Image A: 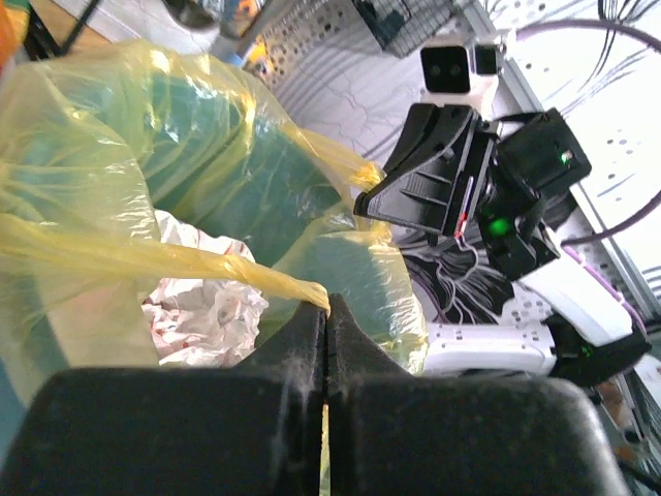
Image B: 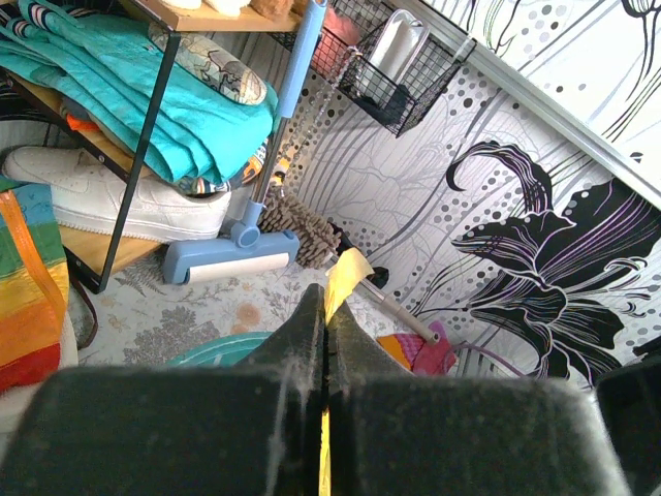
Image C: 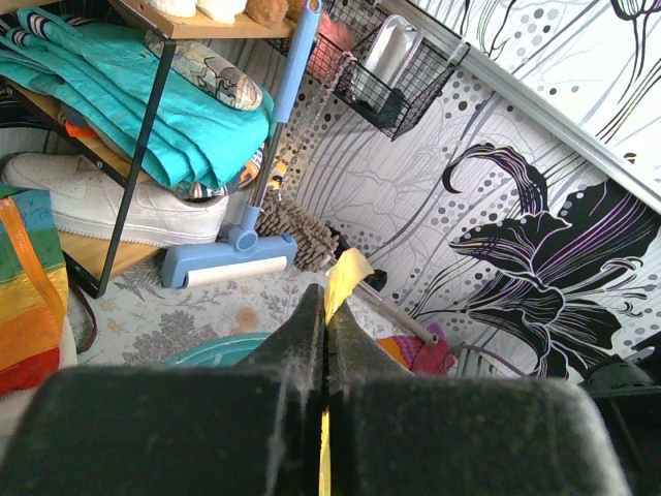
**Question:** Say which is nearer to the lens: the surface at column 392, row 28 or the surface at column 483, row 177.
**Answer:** The surface at column 392, row 28.

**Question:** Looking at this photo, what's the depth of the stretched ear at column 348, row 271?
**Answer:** 5.6 inches.

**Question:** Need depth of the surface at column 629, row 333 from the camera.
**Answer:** 28.6 inches.

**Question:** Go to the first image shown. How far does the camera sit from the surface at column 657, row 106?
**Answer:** 25.4 inches.

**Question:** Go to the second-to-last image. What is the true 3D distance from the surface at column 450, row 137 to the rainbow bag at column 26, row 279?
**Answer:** 26.4 inches.

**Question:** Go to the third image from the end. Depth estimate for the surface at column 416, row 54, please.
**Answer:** 30.7 inches.

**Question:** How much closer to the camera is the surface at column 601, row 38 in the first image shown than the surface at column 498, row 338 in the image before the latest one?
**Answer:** 7.8 inches.

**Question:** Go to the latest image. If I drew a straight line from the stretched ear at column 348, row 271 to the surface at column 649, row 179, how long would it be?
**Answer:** 27.4 inches.

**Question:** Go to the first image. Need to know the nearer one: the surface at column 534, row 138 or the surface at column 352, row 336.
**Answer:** The surface at column 352, row 336.

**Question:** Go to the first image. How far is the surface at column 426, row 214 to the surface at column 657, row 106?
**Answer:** 24.1 inches.

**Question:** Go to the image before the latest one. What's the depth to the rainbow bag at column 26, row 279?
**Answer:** 17.4 inches.

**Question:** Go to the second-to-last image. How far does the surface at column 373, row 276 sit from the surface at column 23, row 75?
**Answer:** 27.7 inches.

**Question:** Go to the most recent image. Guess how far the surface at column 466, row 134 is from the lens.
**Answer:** 28.1 inches.

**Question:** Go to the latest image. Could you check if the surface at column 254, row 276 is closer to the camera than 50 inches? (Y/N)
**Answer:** Y.

